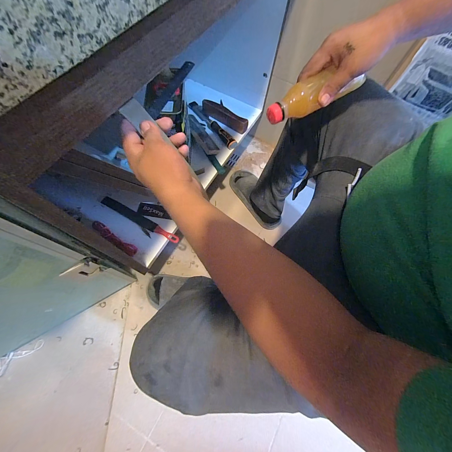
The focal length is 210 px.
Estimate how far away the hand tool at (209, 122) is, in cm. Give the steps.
Opposite edges: (191, 102), (234, 147)
Physical size across the line of sight ≈ 23.9 cm
Size in the image = sqrt((234 - 191)^2 + (147 - 102)^2) = 62 px
Distance = focal length * physical size / size in the image = 210 * 23.9 / 62 = 81.0 cm
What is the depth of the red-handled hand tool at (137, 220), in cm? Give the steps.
Opposite edges: (102, 198), (176, 243)
Physical size across the line of sight ≈ 26.4 cm
Size in the image = sqrt((176 - 102)^2 + (243 - 198)^2) = 87 px
Distance = focal length * physical size / size in the image = 210 * 26.4 / 87 = 63.7 cm
